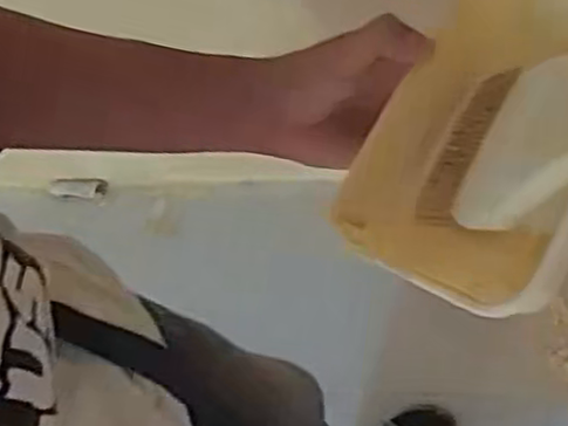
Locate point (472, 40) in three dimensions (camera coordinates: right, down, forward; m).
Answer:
(0.098, -0.091, 0.380)

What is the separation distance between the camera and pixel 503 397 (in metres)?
1.215

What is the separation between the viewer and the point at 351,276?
1.427m

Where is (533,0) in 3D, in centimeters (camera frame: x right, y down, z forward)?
(12.6, -10.9, 36.1)

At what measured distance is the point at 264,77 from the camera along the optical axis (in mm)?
448

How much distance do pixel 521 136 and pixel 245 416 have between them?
1.365 ft

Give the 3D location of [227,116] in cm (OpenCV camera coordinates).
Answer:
(-2.9, -5.6, 45.6)

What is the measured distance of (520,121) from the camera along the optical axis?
34.0 cm

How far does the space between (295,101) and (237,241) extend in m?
1.078

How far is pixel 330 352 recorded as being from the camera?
138.8 centimetres

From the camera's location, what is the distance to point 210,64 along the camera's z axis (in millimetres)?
455

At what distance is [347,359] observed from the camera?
136.5 centimetres

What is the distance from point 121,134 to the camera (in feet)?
1.533

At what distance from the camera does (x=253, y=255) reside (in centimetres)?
149.8
